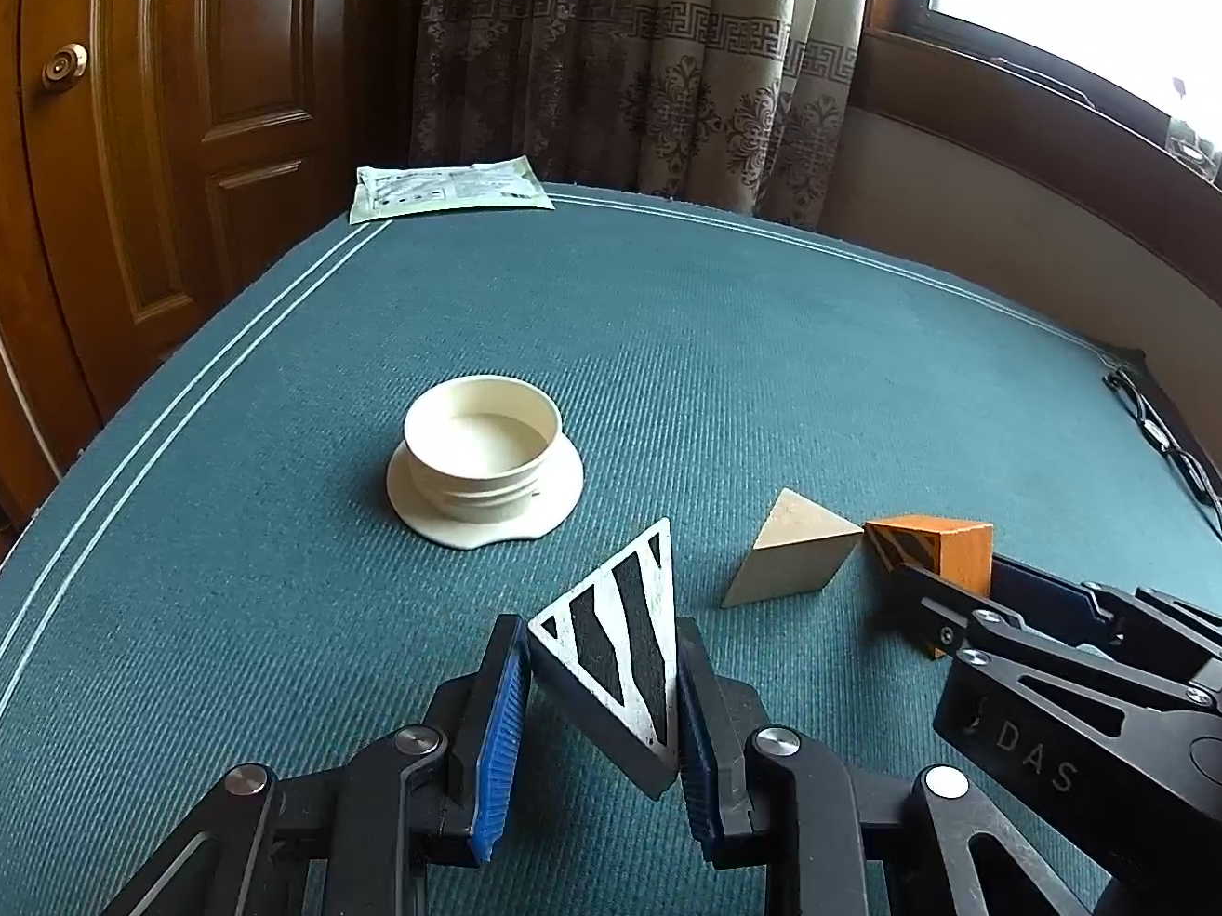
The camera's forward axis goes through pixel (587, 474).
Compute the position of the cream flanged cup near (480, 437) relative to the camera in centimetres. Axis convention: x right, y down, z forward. (-3.6, -1.5, 18.2)
